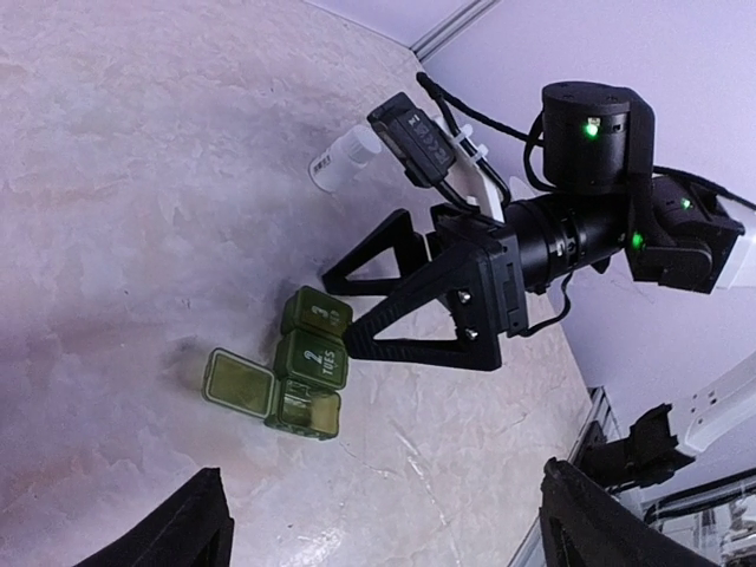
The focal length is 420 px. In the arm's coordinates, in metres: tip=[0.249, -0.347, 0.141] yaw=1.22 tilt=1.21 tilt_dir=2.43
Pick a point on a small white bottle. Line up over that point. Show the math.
Small white bottle: pixel (334, 168)
Spot straight below the gripper: (198, 502)
Offset right in the image ≈ 0.049 m
Offset up in the image ≈ 0.250 m
Image right, in the arm's axes = (cos(yaw), sin(yaw)) = (cos(1.22), sin(1.22)) = (0.344, 0.939)
Image up, in the arm's axes = (-sin(yaw), cos(yaw)) = (-0.939, 0.344)
Move = offset right · image right + offset up · image up = 0.049 · (0.344, 0.939) + 0.250 · (-0.939, 0.344) = (-0.218, 0.132) m
Target = tip + move = (0.249, -0.347) + (-0.218, 0.132) = (0.031, -0.215) m
Length of the move = √((-0.218)² + 0.132²) = 0.255 m
Lined up before the move (within 0.02 m)? 0.255 ≥ 0.02, so no
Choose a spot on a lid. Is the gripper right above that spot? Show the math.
Lid: pixel (238, 384)
Spot straight below the gripper: (198, 502)
Offset right in the image ≈ 0.006 m
Offset up in the image ≈ 0.061 m
Image right, in the arm's axes = (cos(yaw), sin(yaw)) = (cos(1.22), sin(1.22)) = (0.344, 0.939)
Image up, in the arm's axes = (-sin(yaw), cos(yaw)) = (-0.939, 0.344)
Move = offset right · image right + offset up · image up = 0.006 · (0.344, 0.939) + 0.061 · (-0.939, 0.344) = (-0.055, 0.027) m
Target = tip + move = (0.249, -0.347) + (-0.055, 0.027) = (0.194, -0.320) m
Length of the move = √((-0.055)² + 0.027²) = 0.061 m
Lined up (within 0.02 m)? 0.061 ≥ 0.02, so no
